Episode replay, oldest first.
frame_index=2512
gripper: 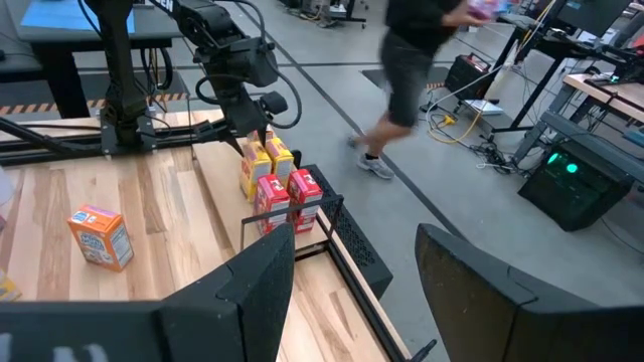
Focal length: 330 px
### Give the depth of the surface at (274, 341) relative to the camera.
0.09 m

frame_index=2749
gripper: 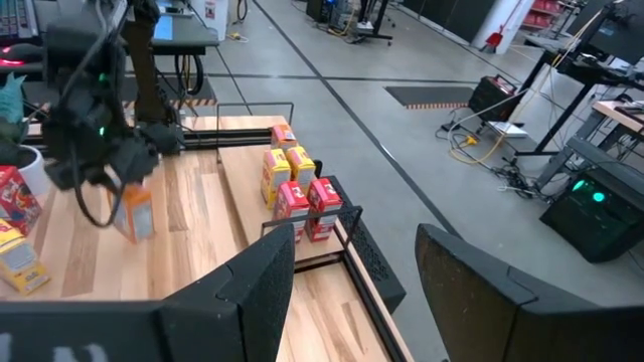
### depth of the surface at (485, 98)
3.48 m

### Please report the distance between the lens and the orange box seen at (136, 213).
0.58 m

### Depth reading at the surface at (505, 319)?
0.06 m

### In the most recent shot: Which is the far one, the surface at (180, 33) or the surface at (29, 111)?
the surface at (180, 33)

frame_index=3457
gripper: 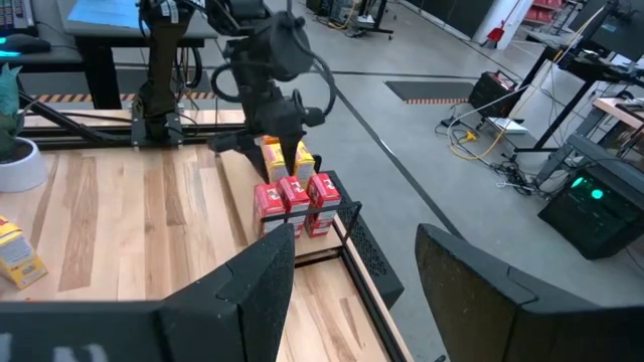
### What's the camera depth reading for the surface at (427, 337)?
1.56 m

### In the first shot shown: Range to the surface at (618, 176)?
2.09 m

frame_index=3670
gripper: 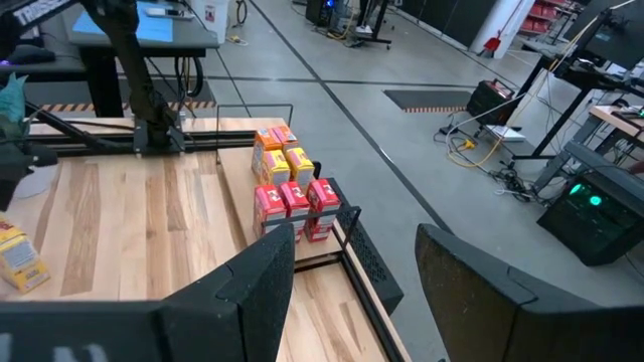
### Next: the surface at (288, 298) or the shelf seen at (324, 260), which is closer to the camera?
the surface at (288, 298)

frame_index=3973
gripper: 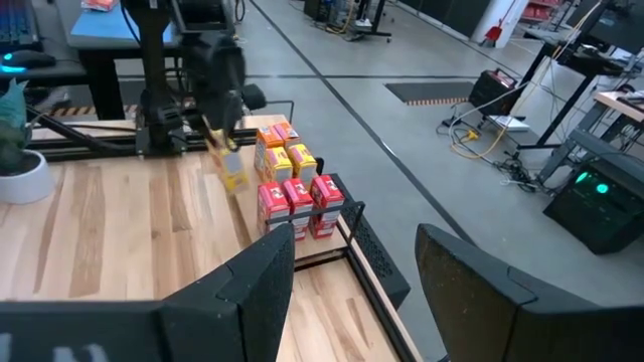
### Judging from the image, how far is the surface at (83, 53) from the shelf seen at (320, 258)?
0.97 m

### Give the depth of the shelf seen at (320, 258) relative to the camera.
0.72 m

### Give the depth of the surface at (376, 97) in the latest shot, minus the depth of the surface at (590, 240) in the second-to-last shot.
1.33 m

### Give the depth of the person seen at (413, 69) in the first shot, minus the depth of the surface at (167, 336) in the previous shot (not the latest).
1.66 m

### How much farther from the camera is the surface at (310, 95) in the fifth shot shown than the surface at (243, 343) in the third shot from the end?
3.21 m

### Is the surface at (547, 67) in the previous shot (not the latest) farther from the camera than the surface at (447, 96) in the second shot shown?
no

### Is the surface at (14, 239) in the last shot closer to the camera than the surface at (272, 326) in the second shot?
no

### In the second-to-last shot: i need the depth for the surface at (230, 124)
1.07 m

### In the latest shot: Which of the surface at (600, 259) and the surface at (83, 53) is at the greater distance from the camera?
the surface at (600, 259)

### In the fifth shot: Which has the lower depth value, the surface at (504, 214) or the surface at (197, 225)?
the surface at (197, 225)

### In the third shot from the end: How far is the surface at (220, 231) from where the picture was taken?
0.73 m

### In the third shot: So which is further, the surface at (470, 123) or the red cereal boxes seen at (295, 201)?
the surface at (470, 123)

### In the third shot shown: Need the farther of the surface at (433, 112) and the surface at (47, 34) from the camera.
the surface at (433, 112)

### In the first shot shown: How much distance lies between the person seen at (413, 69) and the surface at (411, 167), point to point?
1.02 m

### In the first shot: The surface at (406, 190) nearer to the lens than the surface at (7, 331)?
no

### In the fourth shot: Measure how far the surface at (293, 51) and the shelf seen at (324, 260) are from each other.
4.01 m

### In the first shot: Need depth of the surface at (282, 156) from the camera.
0.71 m

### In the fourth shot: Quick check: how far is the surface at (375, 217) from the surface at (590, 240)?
1.49 m

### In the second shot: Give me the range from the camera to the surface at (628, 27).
2.31 m

